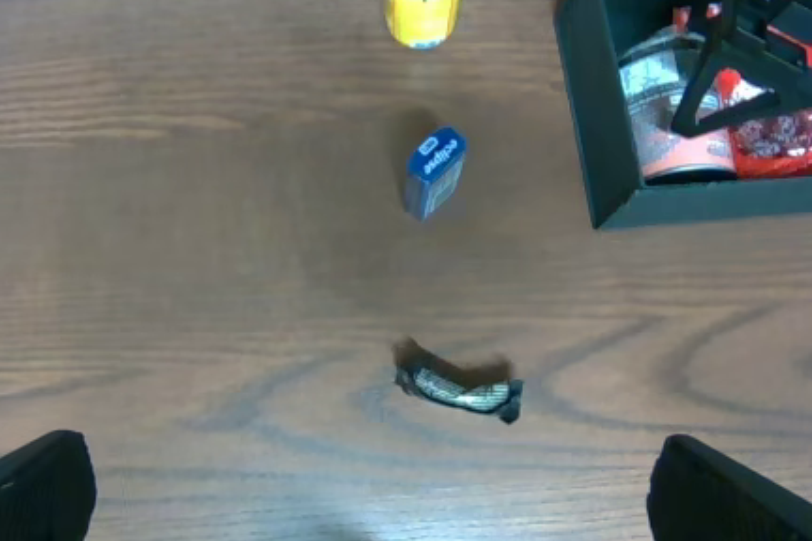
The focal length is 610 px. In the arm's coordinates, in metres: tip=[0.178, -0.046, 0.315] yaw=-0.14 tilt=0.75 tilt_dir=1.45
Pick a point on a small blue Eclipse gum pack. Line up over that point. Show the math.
Small blue Eclipse gum pack: at (438, 158)
Going straight down, the gripper lands at: (372, 443)
Error right in the image ~ 0.041 m
Error up in the image ~ 0.169 m
Image right, in the arm's axes = (cos(yaw), sin(yaw)) = (cos(-0.14), sin(-0.14)) = (0.990, -0.140)
Image up, in the arm's axes = (-sin(yaw), cos(yaw)) = (0.140, 0.990)
Move = error right * image right + error up * image up = 0.041 * (0.990, -0.140) + 0.169 * (0.140, 0.990) = (0.064, 0.162) m
New position = tip + move = (0.178, -0.046) + (0.064, 0.162) = (0.242, 0.116) m
Distance to move = sqrt(0.064**2 + 0.162**2) = 0.174 m
Lined up before the move (within 0.02 m)? 0.174 >= 0.02, so no
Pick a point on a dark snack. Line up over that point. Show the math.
Dark snack: at (480, 389)
Going straight down, the gripper lands at: (372, 443)
Error right in the image ~ 0.068 m
Error up in the image ~ 0.034 m
Image right, in the arm's axes = (cos(yaw), sin(yaw)) = (cos(-0.14), sin(-0.14)) = (0.990, -0.140)
Image up, in the arm's axes = (-sin(yaw), cos(yaw)) = (0.140, 0.990)
Move = error right * image right + error up * image up = 0.068 * (0.990, -0.140) + 0.034 * (0.140, 0.990) = (0.072, 0.024) m
New position = tip + move = (0.178, -0.046) + (0.072, 0.024) = (0.250, -0.022) m
Distance to move = sqrt(0.072**2 + 0.024**2) = 0.076 m
Lined up before the move (within 0.02 m)? 0.076 >= 0.02, so no
